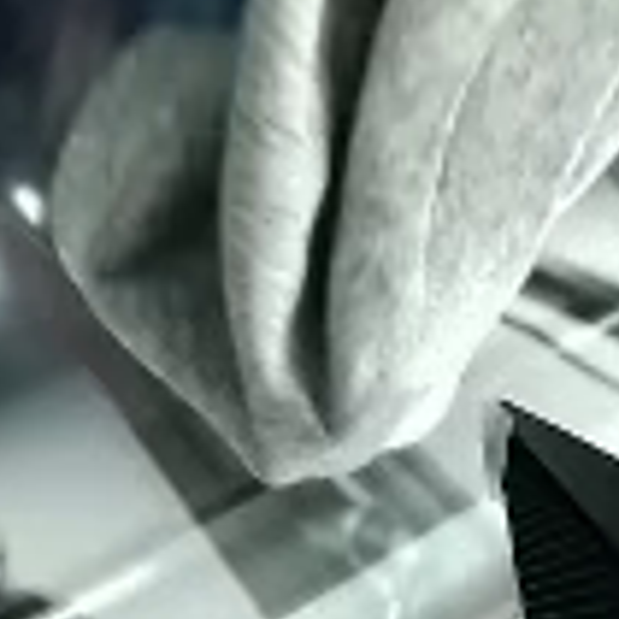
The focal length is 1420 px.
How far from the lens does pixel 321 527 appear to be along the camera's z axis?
357 mm

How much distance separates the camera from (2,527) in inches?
10.60

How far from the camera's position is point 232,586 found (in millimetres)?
345

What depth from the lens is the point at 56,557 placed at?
286 mm

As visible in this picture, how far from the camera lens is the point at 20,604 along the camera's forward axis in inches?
11.36

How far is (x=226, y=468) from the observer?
310 millimetres

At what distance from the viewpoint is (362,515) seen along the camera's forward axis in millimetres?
368

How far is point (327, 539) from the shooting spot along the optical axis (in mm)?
362

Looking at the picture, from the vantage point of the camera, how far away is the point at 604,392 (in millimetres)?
425
